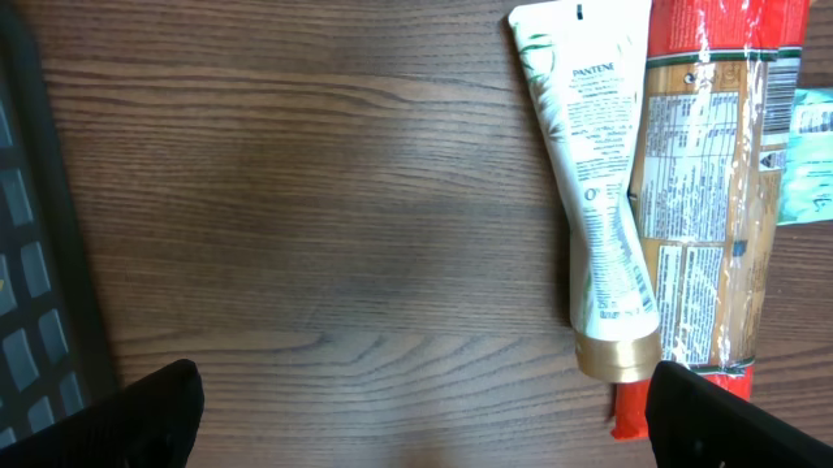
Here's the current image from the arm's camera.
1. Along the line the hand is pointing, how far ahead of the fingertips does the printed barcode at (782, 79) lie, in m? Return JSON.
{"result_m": 0.164}
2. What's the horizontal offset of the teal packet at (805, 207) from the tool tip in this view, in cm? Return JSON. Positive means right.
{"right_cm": 23.6}
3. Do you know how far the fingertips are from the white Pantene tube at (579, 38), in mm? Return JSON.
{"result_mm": 205}
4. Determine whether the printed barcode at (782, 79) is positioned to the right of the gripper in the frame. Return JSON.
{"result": true}
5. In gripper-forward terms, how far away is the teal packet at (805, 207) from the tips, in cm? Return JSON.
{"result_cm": 16.7}
